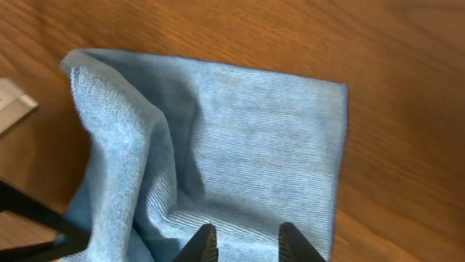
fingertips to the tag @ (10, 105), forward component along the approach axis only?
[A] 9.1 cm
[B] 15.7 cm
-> A
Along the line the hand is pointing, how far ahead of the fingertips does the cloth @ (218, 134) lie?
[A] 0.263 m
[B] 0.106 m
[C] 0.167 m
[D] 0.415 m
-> C
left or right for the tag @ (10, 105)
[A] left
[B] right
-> A
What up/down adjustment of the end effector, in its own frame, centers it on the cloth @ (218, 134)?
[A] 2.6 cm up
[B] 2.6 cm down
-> B
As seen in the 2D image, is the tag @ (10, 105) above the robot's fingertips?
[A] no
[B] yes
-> B
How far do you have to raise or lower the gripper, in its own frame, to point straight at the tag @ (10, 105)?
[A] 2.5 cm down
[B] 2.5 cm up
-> B
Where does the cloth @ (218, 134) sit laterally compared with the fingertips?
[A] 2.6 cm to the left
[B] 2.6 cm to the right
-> A
